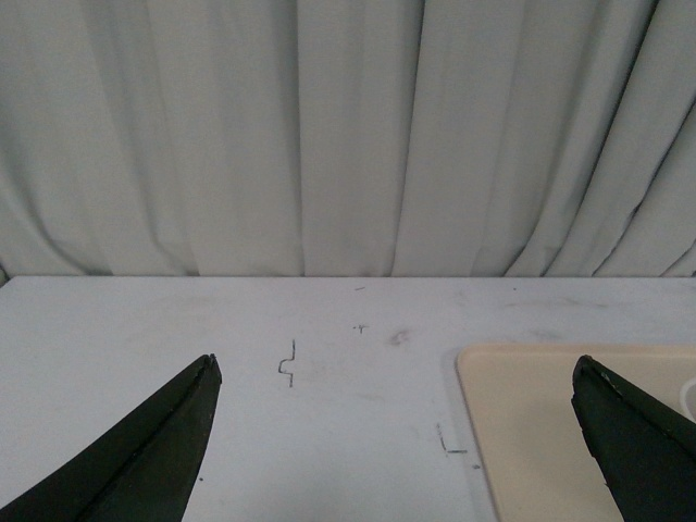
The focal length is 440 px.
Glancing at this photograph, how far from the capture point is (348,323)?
0.51m

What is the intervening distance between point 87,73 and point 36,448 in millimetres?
343

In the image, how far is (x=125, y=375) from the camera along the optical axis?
437 millimetres

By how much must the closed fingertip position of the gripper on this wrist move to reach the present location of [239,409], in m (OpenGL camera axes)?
(-0.109, -0.111, -0.301)

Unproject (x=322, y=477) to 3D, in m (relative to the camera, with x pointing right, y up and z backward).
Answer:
(-0.020, -0.169, -0.346)

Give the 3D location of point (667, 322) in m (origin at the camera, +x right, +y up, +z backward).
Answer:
(0.394, -0.068, -0.529)

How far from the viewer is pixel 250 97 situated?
43.3 centimetres

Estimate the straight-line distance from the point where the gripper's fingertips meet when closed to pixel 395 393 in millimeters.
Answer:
339

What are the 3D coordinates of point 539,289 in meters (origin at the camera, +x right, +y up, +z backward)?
(0.261, -0.030, -0.586)

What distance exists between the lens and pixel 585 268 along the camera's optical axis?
595 millimetres

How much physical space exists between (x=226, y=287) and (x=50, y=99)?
0.28 meters

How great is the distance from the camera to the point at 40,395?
41.4 cm

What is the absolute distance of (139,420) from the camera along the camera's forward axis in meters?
0.08

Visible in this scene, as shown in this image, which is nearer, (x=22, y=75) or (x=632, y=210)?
(x=22, y=75)

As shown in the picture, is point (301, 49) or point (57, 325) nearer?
point (301, 49)

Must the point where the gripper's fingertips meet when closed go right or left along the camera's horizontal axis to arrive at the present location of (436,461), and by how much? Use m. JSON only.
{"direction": "right", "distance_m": 0.065}

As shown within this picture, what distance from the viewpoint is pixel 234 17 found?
15.41 inches

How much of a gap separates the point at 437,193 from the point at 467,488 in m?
0.30

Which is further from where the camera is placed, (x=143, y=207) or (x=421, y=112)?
(x=143, y=207)

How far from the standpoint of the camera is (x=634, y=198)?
51.6 centimetres

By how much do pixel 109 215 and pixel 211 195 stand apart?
0.13 meters

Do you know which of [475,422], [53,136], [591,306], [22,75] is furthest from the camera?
[591,306]

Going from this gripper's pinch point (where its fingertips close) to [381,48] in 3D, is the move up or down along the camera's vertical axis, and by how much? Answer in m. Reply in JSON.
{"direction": "up", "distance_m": 0.228}

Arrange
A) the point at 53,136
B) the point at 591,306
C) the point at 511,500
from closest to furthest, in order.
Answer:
the point at 511,500 → the point at 53,136 → the point at 591,306

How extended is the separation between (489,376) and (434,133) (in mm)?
258

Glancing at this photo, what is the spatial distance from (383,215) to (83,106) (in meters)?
0.34

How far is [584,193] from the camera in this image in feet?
1.71
